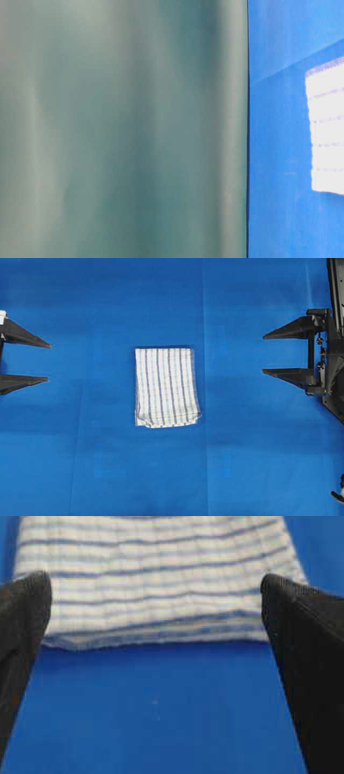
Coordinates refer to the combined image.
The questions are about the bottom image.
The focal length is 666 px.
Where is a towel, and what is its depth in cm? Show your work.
Pixel: (155, 562)
Edges: (12, 572), (295, 551)
Size in the image = √((295 - 12)² + (572 - 551)²) = 284 px
Real size ≈ 18.6 cm
Depth = focal length · real size / size in the image = 666 · 18.6 / 284 = 43.6 cm
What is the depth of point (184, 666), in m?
0.394
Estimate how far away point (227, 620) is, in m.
0.401
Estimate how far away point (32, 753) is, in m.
0.356
